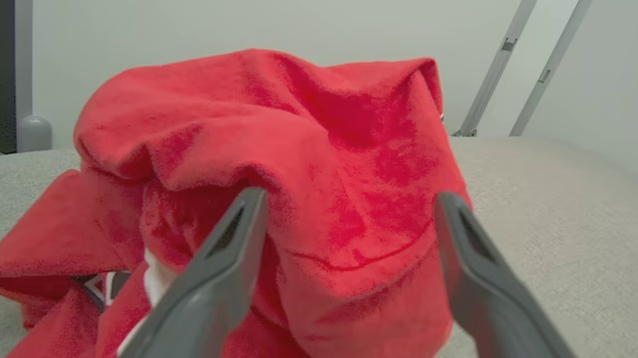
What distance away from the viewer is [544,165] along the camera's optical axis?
628 millimetres

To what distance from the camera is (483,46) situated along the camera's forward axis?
109.2cm

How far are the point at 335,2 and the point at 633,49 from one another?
0.70 metres

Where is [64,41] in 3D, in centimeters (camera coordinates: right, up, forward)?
(-33.1, 18.0, 57.2)

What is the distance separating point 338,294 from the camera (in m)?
0.11

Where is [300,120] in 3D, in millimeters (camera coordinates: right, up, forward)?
(-6, 18, 133)

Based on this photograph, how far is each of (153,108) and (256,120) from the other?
51 millimetres

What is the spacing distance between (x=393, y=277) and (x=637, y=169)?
104.2 cm

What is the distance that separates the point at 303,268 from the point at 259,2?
65.8 cm

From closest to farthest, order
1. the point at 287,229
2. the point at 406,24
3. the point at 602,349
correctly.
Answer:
the point at 287,229 < the point at 602,349 < the point at 406,24

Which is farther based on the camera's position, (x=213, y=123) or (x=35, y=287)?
(x=35, y=287)

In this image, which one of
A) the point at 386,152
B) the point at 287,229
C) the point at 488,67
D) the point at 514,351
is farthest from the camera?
the point at 488,67

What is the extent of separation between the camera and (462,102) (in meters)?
1.18

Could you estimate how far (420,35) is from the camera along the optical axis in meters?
0.94

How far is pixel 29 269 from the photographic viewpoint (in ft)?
0.59

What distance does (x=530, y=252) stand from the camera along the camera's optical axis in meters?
0.38

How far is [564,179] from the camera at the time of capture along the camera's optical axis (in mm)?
594

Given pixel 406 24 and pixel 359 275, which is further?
pixel 406 24

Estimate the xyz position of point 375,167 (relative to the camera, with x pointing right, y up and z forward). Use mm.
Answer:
(20, 4, 153)

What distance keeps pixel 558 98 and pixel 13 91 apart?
1.16 m

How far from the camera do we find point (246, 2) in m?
0.68

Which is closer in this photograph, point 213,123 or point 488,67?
point 213,123

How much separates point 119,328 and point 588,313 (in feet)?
1.08
